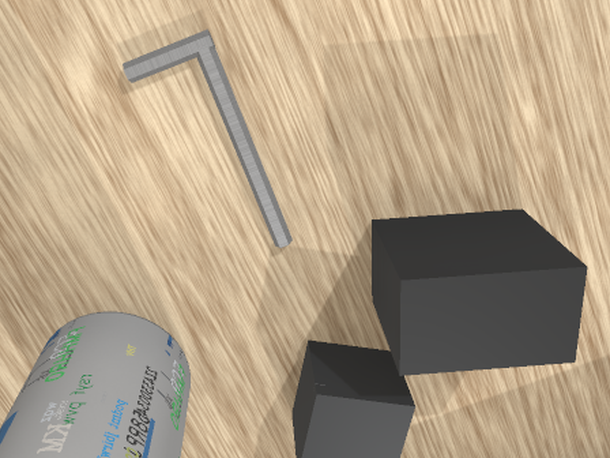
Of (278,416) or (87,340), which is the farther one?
(278,416)

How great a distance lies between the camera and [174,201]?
210 millimetres

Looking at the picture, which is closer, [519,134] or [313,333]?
[519,134]

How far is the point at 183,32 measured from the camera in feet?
0.628

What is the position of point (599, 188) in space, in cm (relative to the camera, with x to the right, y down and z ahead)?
(9.7, -1.3, 22.1)

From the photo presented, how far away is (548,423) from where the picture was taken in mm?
256

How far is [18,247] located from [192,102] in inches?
2.99

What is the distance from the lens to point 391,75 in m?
0.201

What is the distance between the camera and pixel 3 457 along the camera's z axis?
0.157 m

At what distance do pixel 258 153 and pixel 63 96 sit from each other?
0.062m

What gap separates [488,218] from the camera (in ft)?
0.703

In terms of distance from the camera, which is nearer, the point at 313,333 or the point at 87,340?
the point at 87,340

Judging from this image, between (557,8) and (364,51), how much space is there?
58mm

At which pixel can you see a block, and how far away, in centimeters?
(475,292), 17.9 centimeters

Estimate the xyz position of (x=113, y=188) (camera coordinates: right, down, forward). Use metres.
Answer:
(-0.061, -0.013, 0.207)

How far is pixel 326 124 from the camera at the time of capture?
205 mm

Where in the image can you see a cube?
(350, 412)

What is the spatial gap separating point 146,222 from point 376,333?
9.0 cm

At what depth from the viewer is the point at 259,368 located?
0.236 m

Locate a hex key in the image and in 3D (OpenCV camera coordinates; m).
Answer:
(228, 112), at (-0.023, -0.035, 0.196)
